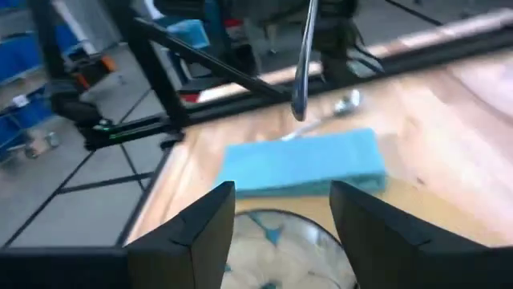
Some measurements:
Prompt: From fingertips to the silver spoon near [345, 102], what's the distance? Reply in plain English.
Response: Distance from the fingertips to the silver spoon near [345, 102]: 15.7 inches.

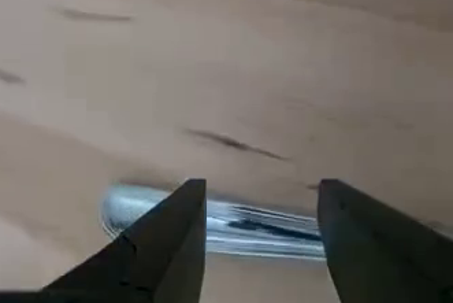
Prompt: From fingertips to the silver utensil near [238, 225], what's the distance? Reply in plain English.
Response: Distance from the fingertips to the silver utensil near [238, 225]: 1.2 inches.

